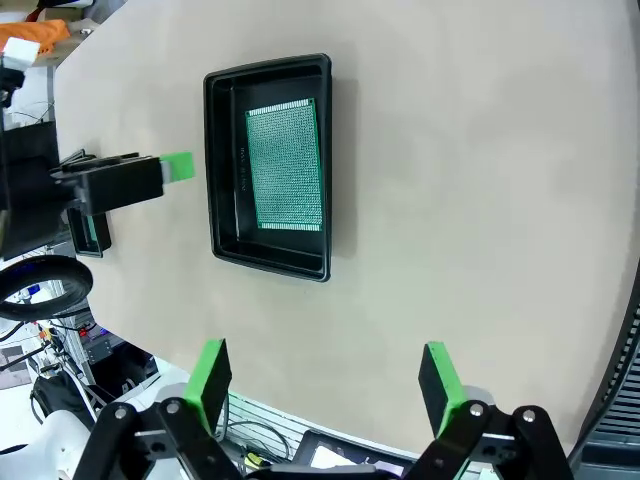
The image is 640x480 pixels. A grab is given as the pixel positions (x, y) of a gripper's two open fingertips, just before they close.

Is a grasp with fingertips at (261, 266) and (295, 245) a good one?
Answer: No

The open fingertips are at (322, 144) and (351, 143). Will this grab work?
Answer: Yes

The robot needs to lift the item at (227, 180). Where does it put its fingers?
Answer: [[316, 172], [357, 180]]

